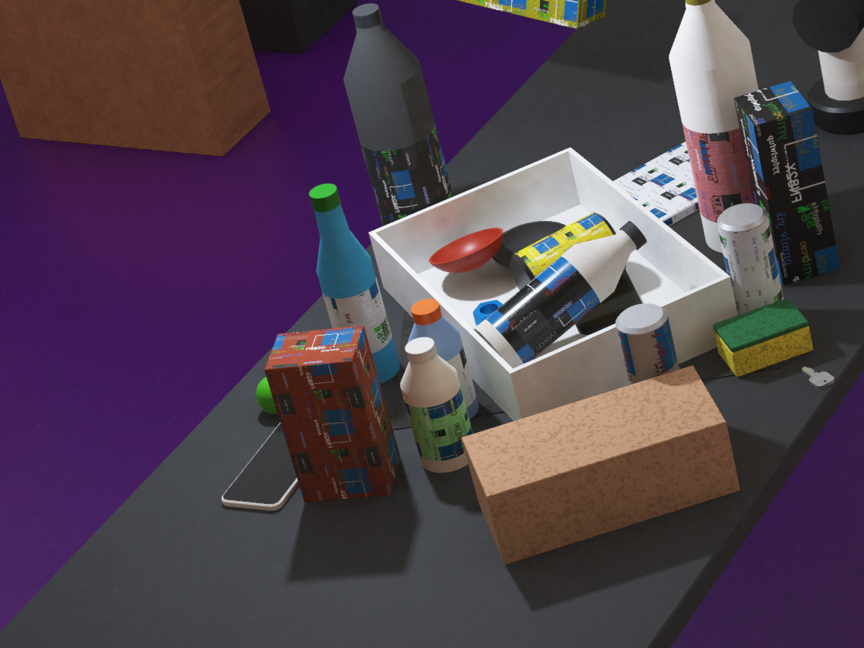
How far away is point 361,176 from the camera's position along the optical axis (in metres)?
5.323

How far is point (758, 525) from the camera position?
163.54 inches

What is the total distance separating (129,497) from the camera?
3033mm

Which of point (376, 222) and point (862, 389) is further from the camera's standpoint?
point (376, 222)

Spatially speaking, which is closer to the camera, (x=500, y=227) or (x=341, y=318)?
(x=341, y=318)

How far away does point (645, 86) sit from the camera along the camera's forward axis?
3556 millimetres

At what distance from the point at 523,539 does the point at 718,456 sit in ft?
0.675

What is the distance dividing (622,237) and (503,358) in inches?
7.30

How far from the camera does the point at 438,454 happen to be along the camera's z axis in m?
2.931

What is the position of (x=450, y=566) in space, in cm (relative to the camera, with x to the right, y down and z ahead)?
(1.8, 23.7, 280.4)

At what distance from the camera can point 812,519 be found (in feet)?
13.577

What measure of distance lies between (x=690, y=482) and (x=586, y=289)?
0.322 meters

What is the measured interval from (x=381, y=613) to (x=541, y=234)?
657 millimetres

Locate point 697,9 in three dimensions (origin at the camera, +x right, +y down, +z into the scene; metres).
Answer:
(0.282, -0.334, 3.044)

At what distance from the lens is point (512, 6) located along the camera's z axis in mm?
3461

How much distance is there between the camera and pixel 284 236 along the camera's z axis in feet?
17.045
